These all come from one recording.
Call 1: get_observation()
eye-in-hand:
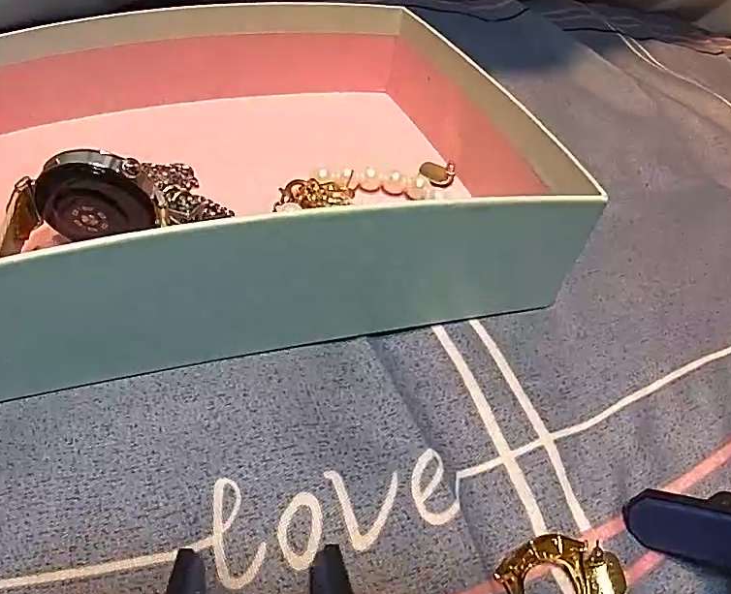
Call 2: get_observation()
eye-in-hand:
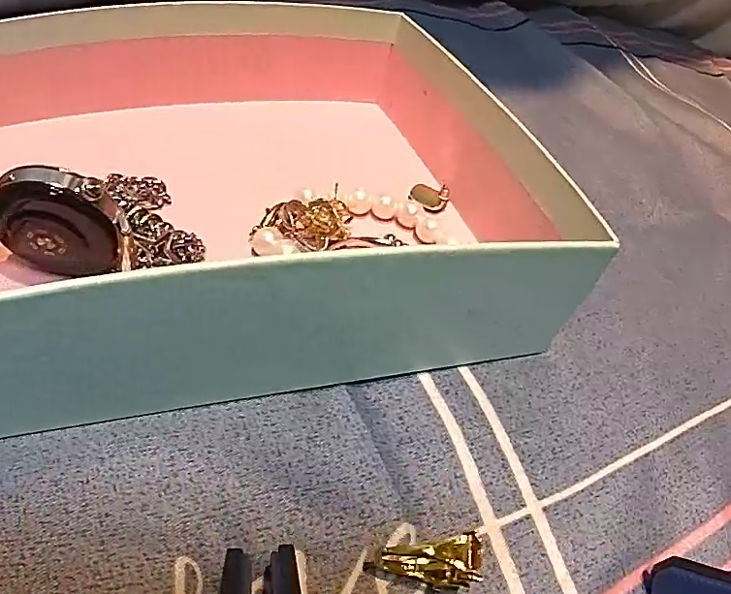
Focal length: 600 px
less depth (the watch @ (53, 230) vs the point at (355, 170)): the watch @ (53, 230)
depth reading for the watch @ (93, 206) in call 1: 16.3 centimeters
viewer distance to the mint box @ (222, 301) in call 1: 14.3 centimeters
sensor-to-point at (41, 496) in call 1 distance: 11.8 centimeters
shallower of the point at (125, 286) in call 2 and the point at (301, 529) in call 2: the point at (125, 286) in call 2
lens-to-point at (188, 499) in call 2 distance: 12.2 centimeters
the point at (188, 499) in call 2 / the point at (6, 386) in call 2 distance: 4.8 centimeters
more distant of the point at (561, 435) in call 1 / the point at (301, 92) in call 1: the point at (301, 92) in call 1
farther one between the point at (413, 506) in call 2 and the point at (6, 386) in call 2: the point at (413, 506) in call 2
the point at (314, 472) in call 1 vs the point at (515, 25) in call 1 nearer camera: the point at (314, 472) in call 1
